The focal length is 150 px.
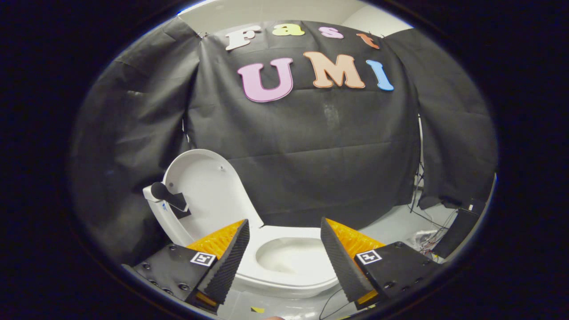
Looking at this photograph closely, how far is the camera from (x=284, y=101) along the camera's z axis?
66.4 cm

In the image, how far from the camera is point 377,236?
697mm

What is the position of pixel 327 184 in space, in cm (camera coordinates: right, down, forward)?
(21.2, 11.2, 74.8)

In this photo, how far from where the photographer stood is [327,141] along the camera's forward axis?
0.702 metres

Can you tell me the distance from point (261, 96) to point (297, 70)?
0.855 ft

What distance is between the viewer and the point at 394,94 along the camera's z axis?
64.7 centimetres

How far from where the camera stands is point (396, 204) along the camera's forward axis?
0.861 meters

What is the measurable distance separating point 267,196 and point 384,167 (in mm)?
713

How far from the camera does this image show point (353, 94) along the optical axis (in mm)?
648

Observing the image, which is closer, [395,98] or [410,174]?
[395,98]

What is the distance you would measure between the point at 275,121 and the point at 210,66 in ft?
2.074

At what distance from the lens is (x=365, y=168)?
732 millimetres

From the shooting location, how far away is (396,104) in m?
0.661

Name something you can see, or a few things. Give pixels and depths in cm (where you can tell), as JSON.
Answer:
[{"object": "dark box", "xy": [458, 231]}, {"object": "grey floor", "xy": [391, 222], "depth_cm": 77.7}, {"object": "black cloth wall", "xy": [311, 146], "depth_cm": 70.7}]

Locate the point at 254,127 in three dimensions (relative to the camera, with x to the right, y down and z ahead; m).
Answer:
(-0.168, -0.219, 0.695)

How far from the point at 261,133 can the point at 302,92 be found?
12.58 inches

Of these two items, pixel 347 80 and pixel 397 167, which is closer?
pixel 347 80

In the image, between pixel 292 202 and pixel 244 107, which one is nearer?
pixel 244 107
